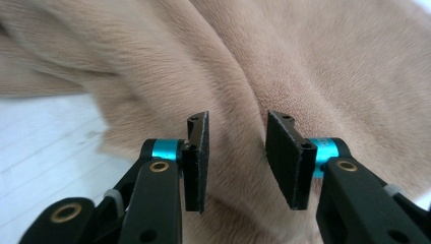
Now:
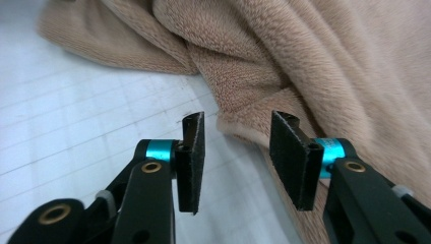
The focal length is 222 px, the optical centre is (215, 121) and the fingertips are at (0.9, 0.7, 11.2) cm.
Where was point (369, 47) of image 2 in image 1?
[262, 32]
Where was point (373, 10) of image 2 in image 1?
out of view
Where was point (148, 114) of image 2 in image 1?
[52, 140]
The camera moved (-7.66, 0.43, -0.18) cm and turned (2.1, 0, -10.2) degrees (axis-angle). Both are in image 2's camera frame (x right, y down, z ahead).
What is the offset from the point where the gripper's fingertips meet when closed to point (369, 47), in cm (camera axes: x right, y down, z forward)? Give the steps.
Match in image 1: (262, 32)
Lens distortion: small
With the camera's turn undone = (262, 32) rotated by (-2.1, 0, 10.2) degrees = (275, 51)
Disparity in x = 275 - 369 = -94 px
Pixels from centre = 275 - 215 = 60 px
Depth = (focal length × move right - pixels from centre × move ahead) / disparity = (222 × (-7.66) - 60 × (-0.18)) / (-94) = (-1700.52 - (-10.8)) / (-94) = -1689.72 / (-94) = 18.0 cm
Right of the camera ≈ 12.7 cm
Down from the camera ≈ -6.1 cm
From the fingertips = (right, down, depth) - fingertips = (12.7, -6.1, 18.0) - (0.9, 0.7, 11.2) = (11.8, -6.8, 6.8) cm
Between the fingers? no
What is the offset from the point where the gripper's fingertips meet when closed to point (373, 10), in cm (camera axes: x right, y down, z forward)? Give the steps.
Match in image 1: out of view, so can't triangulate
Depth ≈ 21.7 cm
Right of the camera ≈ 15.7 cm
Down from the camera ≈ -11.0 cm
From the fingertips = (right, down, depth) - fingertips = (15.7, -11.0, 21.7) - (0.9, 0.7, 11.2) = (14.8, -11.7, 10.5) cm
Between the fingers? no
